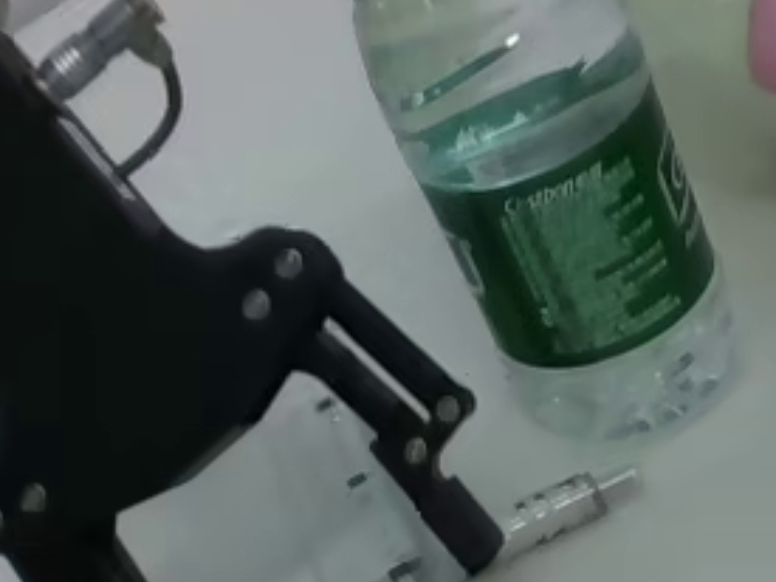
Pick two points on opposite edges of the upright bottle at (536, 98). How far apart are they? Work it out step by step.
True size ≈ 5.7 cm
Endpoints: (402, 150), (645, 57)
Size in pixels = √((645 − 402)² + (150 − 57)²) = 260 px
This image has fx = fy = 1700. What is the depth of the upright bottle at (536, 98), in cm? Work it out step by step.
Depth = focal length × true size ÷ size in pixels = 1700 × 5.7 ÷ 260 = 37.3 cm
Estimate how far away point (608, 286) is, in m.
0.395
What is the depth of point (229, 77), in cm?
70.3
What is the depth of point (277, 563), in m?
0.448
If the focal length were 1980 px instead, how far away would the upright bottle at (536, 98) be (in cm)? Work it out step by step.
Depth = focal length × true size ÷ size in pixels = 1980 × 5.7 ÷ 260 = 43.4 cm
